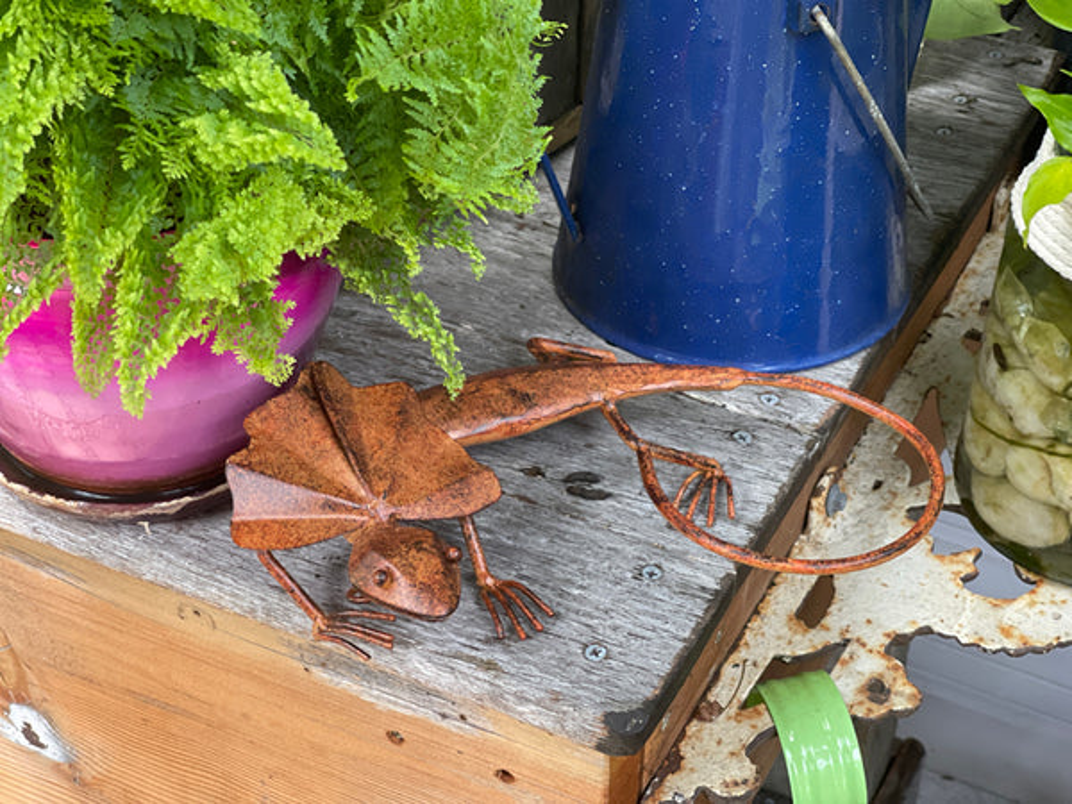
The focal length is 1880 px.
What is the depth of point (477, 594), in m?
0.799
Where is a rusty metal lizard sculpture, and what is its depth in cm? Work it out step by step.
Location: (436, 477)
Edge pixels: (233, 494), (924, 440)
Span in the image = √((924 − 233)² + (494 − 440)²) = 693 px
Physical span ≈ 28.0 cm
Distance from the camera = focal length × physical span / span in the image = 1880 × 28.0 / 693 = 76.0 cm
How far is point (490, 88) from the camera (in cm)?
69.8
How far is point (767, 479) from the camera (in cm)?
85.5
